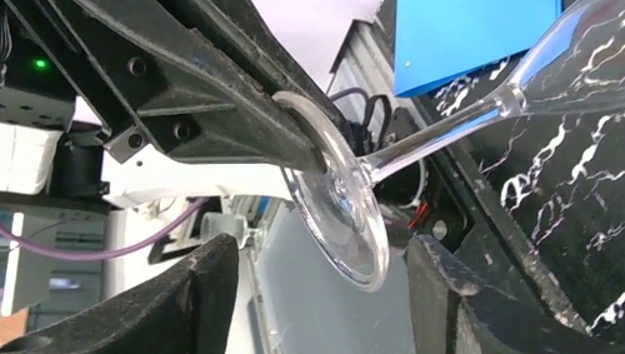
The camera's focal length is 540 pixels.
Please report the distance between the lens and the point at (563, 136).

42.1 cm

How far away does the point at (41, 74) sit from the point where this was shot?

29.6 cm

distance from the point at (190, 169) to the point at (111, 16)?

36.4 cm

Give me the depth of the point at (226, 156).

19.9 cm

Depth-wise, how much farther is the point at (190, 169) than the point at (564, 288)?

12.2 cm

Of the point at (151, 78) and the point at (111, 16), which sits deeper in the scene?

the point at (151, 78)

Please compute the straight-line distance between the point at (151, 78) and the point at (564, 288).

34.6 cm

